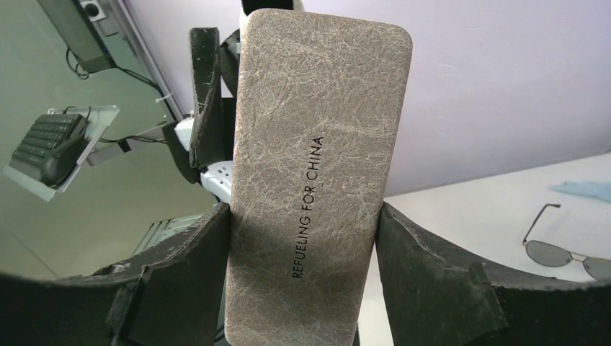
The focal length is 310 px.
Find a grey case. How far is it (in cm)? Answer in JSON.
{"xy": [325, 63], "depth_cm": 11.5}
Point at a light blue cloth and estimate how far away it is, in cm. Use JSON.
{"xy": [591, 189], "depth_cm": 61.7}
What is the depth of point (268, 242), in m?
0.133
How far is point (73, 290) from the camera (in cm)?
4.4
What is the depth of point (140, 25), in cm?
65.6
